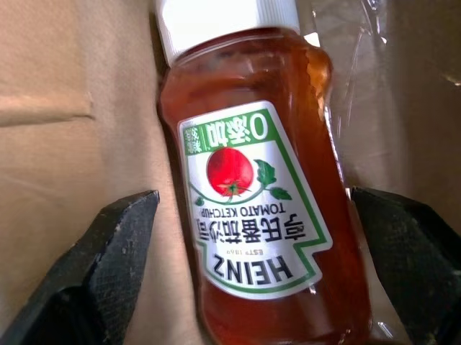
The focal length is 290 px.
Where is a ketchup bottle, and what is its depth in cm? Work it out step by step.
Pixel: (252, 202)
Opposite edges: (183, 185), (335, 160)
Span in the image = √((335 − 183)² + (185 − 160)²) = 154 px
Real span ≈ 5.3 cm
Distance = focal length × real span / span in the image = 290 × 5.3 / 154 = 10.0 cm
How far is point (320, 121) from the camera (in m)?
0.091
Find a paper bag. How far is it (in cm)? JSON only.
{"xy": [65, 86], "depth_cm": 8.4}
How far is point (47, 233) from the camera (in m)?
0.079
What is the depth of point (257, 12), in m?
0.087
